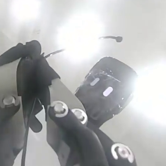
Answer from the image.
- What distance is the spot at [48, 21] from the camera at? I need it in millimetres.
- 4282 mm
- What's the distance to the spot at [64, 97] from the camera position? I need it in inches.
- 4.0 in
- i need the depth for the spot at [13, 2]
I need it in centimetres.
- 445.8 cm
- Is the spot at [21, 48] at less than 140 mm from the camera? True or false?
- True
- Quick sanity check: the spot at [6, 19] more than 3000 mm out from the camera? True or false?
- True
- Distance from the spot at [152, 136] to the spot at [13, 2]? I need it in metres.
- 4.786 m
